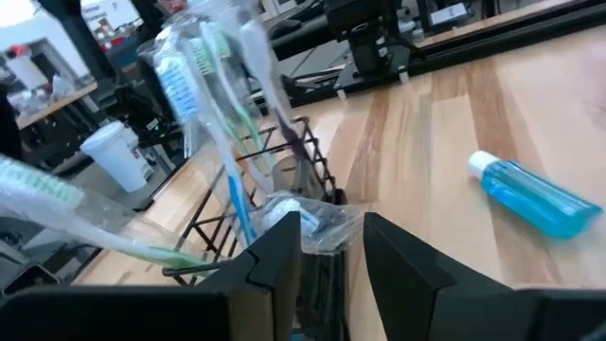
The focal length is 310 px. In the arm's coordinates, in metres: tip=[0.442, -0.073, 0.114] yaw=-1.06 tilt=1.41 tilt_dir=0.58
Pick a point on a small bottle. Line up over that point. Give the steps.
Small bottle: pixel (556, 211)
Going straight down, the gripper lands: below the picture
Offset right in the picture ≈ 0.121 m
Offset up in the picture ≈ 0.071 m
Picture right, in the arm's axes = (cos(yaw), sin(yaw)) = (cos(-1.06), sin(-1.06)) = (0.489, -0.872)
Picture up, in the arm's axes = (-sin(yaw), cos(yaw)) = (0.872, 0.489)
Move = offset right · picture right + offset up · picture up = 0.121 · (0.489, -0.872) + 0.071 · (0.872, 0.489) = (0.121, -0.071) m
Goal = tip + move = (0.442, -0.073) + (0.121, -0.071) = (0.563, -0.144) m
Length of the move = √(0.121² + (-0.071)²) = 0.140 m
Lined up already (within 0.02 m)? 0.140 ≥ 0.02, so no
